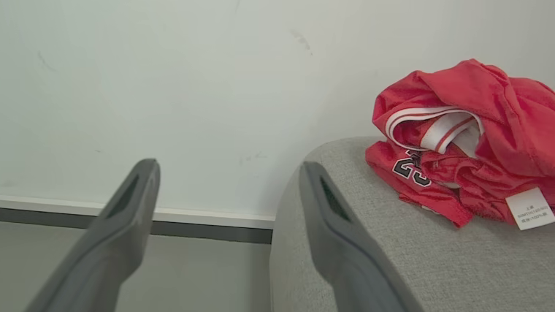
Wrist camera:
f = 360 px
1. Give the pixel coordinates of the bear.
The camera can't see the bear from here.
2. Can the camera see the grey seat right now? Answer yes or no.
yes
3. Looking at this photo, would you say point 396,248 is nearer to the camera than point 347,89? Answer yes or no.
yes
